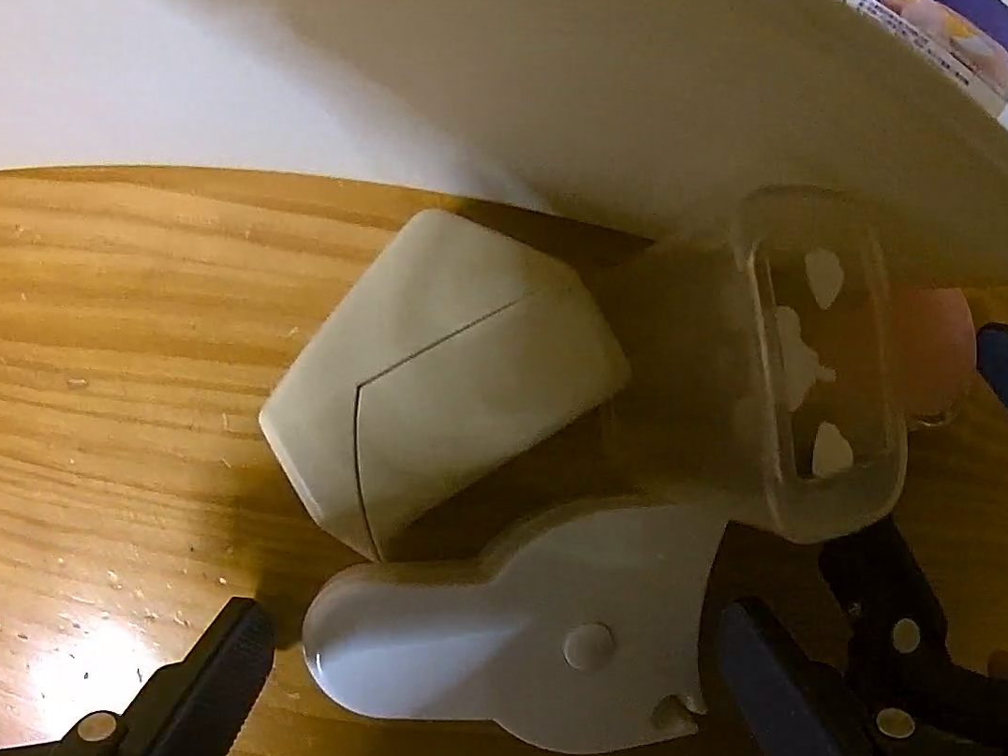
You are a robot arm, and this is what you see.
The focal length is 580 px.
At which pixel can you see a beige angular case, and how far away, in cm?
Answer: x=442, y=390, 9.6 cm
